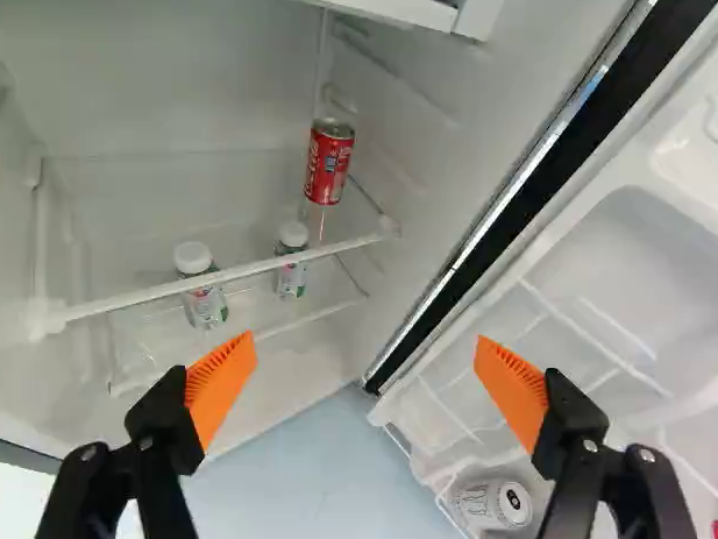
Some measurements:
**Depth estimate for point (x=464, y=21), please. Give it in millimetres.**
231

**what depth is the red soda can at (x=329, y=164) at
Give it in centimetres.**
36.7

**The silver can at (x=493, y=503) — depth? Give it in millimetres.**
391

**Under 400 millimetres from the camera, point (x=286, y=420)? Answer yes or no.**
no

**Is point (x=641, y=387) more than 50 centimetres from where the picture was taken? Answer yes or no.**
no

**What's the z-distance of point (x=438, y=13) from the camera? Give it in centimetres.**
21.5

